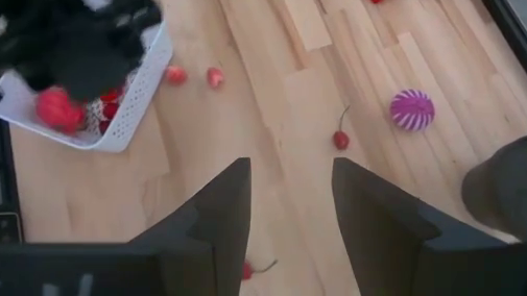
> What's the left-right separation from the fingertips to the spiky purple ball seen at (412, 108)?
A. left by 18 centimeters
B. right by 18 centimeters
B.
> does the gripper need to shift left to line up with the stemmed cherry seen at (339, 139)
A. No
B. Yes
A.
> Looking at this photo, what's the depth of the spiky purple ball seen at (412, 108)?
A. 29 centimeters
B. 43 centimeters
C. 63 centimeters
D. 93 centimeters
B.
> How much reach is still needed along the approach axis to get level with the stemmed cherry seen at (339, 139)?
A. 17 centimeters
B. 31 centimeters
C. 57 centimeters
D. 103 centimeters
B.
